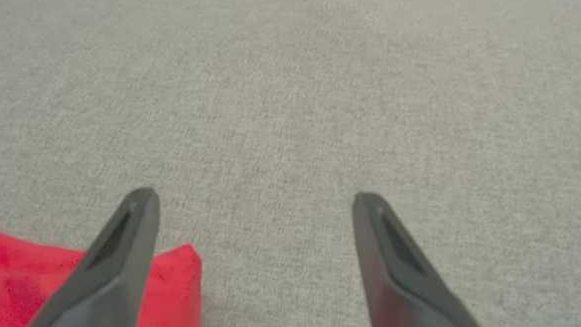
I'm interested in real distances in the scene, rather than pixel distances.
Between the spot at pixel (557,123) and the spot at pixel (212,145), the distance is 7.5 inches.
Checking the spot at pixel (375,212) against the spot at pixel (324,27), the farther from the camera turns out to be the spot at pixel (324,27).
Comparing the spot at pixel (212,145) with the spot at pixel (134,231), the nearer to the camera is the spot at pixel (134,231).
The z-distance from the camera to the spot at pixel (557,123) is 11.1 inches.
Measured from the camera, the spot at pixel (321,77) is 12.1 inches away.
